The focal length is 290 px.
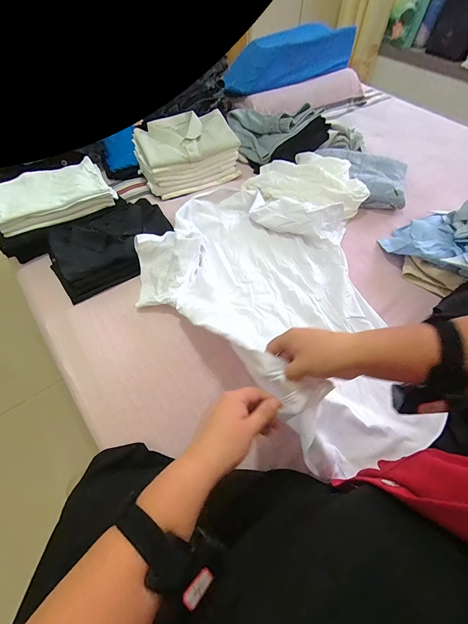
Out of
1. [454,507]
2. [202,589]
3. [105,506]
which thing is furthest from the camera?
[105,506]

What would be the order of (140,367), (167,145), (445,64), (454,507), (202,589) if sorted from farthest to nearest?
(445,64)
(167,145)
(140,367)
(202,589)
(454,507)

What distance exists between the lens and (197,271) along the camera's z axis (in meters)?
0.708

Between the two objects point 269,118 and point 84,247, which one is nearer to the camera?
point 84,247

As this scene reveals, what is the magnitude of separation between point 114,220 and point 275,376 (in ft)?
2.060

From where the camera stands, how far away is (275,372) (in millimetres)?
372

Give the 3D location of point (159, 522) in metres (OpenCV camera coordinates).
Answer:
(-0.060, 0.171, 0.235)

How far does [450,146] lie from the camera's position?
113.7cm

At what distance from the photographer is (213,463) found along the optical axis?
10.24 inches

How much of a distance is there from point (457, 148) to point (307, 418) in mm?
1333

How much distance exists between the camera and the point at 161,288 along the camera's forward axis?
0.681 meters

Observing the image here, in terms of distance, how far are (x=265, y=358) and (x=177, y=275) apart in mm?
366

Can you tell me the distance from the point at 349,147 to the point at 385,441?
2.962 feet

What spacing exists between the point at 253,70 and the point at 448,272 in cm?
96.9

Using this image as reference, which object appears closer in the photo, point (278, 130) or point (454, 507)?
point (454, 507)

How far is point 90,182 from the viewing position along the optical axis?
77.4 centimetres

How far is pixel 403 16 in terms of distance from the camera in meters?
1.658

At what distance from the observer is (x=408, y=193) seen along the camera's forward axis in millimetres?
1347

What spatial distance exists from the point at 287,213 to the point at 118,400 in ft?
1.980

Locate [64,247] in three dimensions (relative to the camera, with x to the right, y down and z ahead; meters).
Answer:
(-0.411, -0.156, 0.700)

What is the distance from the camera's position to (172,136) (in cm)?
86.8

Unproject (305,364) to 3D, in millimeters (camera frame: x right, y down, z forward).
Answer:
(83, 61, 334)

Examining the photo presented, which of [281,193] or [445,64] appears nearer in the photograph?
[281,193]
